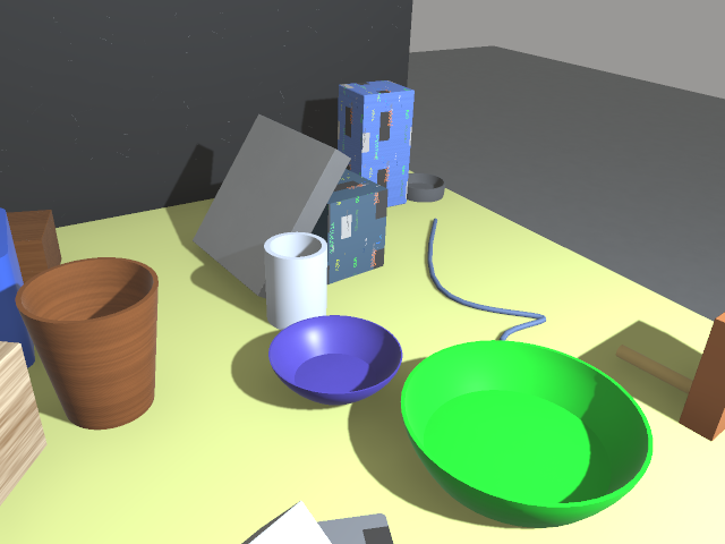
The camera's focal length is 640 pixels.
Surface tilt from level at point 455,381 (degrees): 61°
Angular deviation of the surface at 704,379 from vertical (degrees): 0°
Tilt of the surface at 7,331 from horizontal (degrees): 90°
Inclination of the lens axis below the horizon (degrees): 28°
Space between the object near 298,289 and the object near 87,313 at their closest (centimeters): 10 cm
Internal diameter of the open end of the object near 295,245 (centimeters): 4 cm
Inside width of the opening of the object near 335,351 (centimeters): 9 cm
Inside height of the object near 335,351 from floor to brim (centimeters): 2 cm
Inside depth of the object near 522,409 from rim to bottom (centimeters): 3 cm
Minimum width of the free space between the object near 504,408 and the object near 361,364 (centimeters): 1 cm
